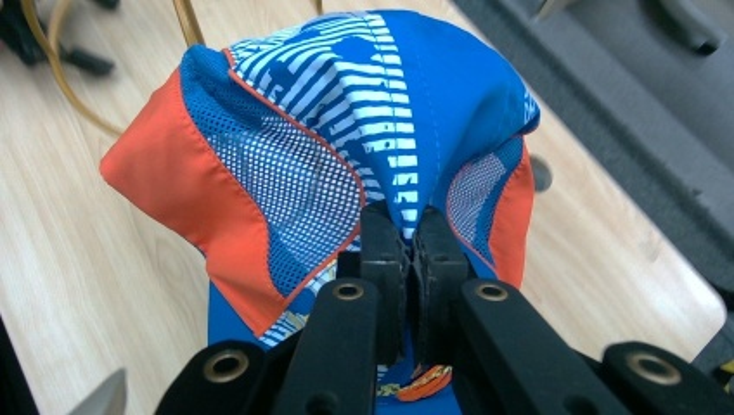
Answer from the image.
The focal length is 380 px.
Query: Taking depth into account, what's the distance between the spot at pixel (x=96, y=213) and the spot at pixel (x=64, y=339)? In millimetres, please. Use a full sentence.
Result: distance from the spot at pixel (x=96, y=213) to the spot at pixel (x=64, y=339) is roughly 114 mm
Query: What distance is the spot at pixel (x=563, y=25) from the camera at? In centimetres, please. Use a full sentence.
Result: The distance from the camera to the spot at pixel (x=563, y=25) is 140.1 cm.
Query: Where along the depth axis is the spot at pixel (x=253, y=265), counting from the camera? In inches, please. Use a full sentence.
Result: The depth of the spot at pixel (x=253, y=265) is 5.6 in.
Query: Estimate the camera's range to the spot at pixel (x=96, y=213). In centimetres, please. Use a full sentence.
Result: The spot at pixel (x=96, y=213) lies at roughly 35.5 cm from the camera.
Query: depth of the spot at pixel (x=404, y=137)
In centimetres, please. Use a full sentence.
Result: Along the camera's viewing axis, the spot at pixel (x=404, y=137) is 10.8 cm out.
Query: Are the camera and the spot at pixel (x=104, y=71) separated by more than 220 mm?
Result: yes
